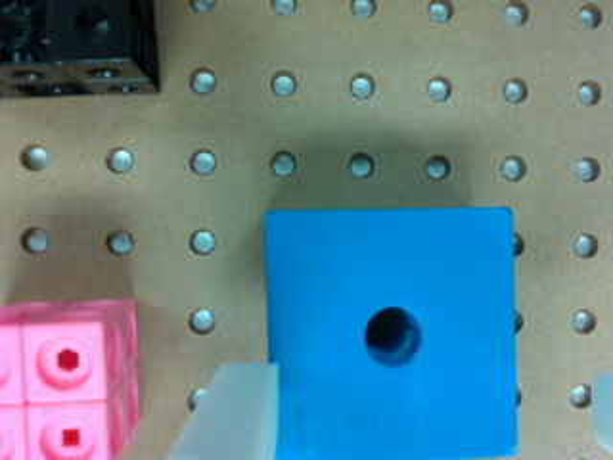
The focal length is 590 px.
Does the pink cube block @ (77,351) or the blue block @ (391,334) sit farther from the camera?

The blue block, it's more distant.

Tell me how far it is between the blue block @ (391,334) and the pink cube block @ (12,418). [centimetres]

Just about 10.6 centimetres.

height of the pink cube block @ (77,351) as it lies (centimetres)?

Its top is 3.9 centimetres up.

